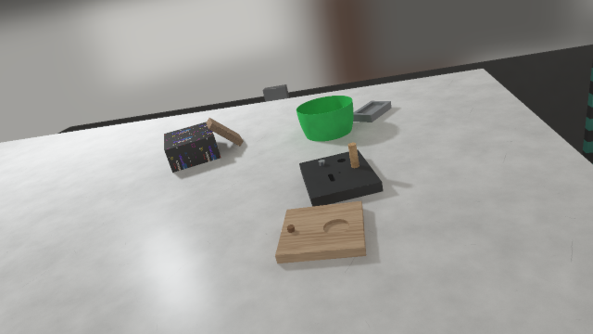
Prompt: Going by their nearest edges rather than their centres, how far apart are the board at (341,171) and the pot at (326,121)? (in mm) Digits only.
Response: 109

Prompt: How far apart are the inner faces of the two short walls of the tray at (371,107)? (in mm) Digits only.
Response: 75

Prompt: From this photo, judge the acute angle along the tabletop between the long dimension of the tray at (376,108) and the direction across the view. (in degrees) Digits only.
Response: 50

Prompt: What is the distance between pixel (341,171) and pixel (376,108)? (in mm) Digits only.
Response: 335

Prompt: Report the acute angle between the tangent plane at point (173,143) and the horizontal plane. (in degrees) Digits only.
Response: 2

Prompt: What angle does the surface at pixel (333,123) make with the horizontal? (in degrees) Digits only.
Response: 83

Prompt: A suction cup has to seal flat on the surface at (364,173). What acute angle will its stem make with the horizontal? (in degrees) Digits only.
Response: 90

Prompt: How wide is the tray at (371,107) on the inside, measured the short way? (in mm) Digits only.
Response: 35

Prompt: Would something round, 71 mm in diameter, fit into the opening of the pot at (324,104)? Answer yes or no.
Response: yes

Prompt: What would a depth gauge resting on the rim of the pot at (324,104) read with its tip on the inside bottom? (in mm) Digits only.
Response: 59

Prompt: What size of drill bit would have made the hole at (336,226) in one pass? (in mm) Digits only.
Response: 35

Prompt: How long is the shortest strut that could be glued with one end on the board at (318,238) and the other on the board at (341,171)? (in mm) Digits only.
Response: 16

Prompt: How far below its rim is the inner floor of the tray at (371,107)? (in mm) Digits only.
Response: 8

